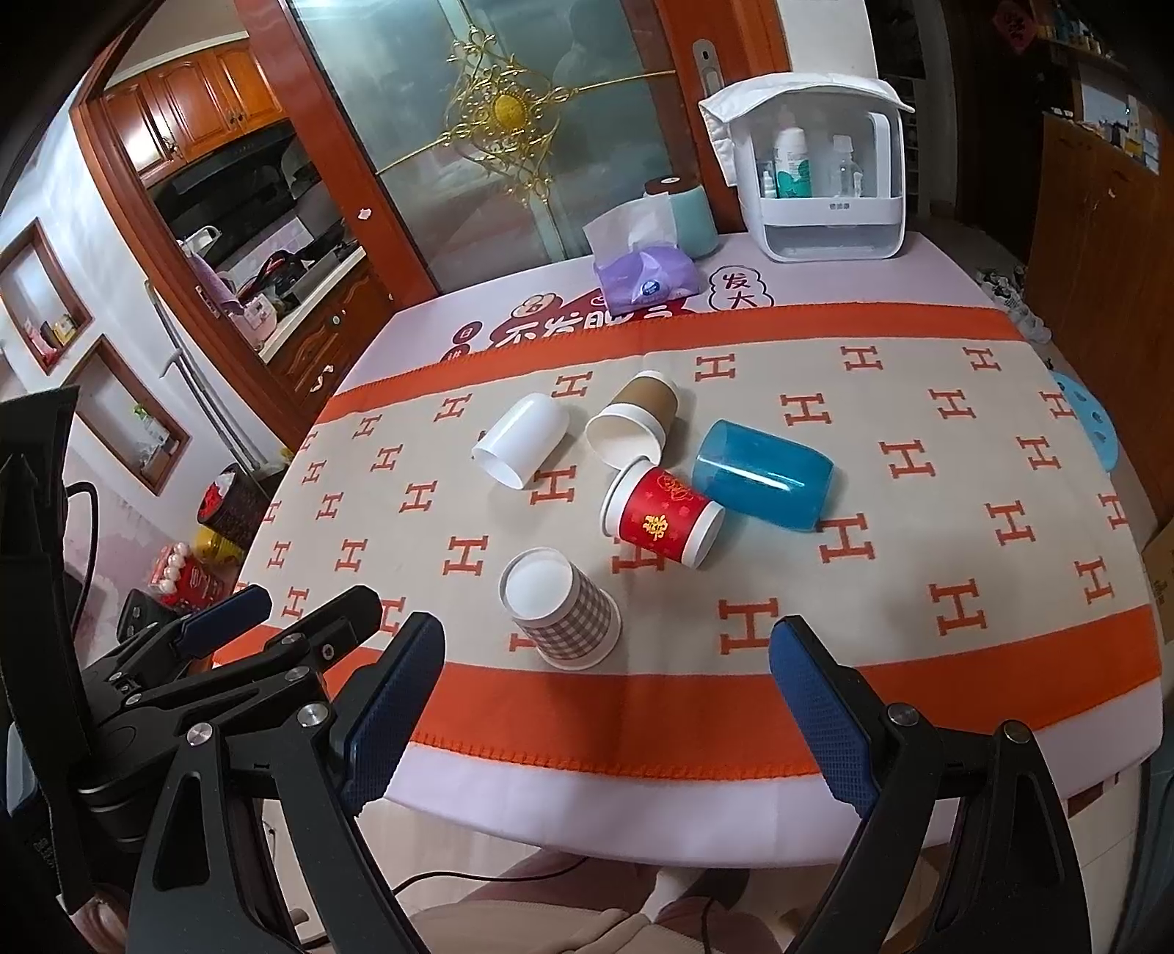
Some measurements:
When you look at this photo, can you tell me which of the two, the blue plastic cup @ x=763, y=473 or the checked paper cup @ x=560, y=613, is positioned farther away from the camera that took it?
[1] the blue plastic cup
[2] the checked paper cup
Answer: 1
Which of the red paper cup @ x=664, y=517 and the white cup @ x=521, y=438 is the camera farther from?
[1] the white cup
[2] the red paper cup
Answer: 1
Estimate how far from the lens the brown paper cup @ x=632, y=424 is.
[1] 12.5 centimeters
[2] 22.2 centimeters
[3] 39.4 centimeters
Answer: 3
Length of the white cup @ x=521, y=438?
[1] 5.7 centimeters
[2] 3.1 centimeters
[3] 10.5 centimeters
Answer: 3
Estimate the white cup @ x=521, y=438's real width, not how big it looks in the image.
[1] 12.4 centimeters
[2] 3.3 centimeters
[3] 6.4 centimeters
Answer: 3
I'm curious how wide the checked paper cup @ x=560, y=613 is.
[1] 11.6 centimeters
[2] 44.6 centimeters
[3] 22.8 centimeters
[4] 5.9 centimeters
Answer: 4
